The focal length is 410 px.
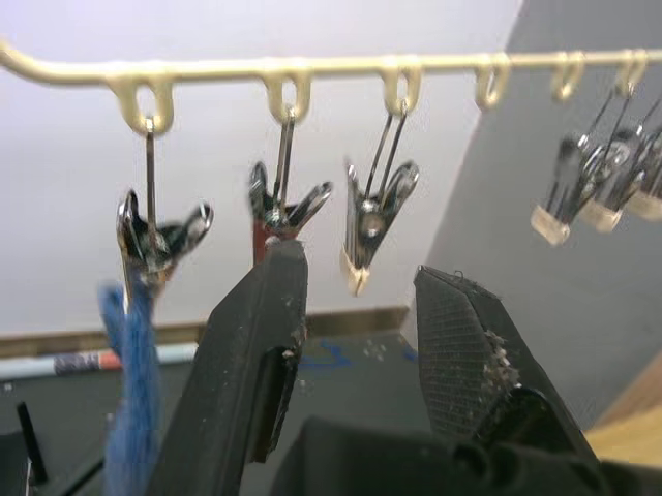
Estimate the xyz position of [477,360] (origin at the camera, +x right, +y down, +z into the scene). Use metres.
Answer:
(0.025, 0.019, 0.070)

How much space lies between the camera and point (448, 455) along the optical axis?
0.05 m

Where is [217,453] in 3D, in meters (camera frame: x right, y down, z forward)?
(-0.014, 0.025, 0.050)

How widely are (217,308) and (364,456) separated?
0.136 ft

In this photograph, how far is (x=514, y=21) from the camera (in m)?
0.74

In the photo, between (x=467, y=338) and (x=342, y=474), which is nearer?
(x=342, y=474)

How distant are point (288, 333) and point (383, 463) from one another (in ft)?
0.09

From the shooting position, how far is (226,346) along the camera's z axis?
2.58 inches

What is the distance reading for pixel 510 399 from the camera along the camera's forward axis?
0.207 ft

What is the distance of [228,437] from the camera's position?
0.170ft

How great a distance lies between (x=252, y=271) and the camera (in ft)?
0.27

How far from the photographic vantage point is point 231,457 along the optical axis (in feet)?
0.16

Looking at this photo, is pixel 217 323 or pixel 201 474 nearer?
pixel 201 474

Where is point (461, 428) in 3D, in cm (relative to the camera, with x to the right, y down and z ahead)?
(2.3, 3.1, 7.0)

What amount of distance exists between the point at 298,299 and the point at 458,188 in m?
0.94

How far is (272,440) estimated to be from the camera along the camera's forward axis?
66mm

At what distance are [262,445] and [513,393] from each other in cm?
4.1

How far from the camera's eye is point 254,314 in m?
0.07

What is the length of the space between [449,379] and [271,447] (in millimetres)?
34

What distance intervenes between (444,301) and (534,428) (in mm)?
30

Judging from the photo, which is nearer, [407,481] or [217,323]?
[407,481]
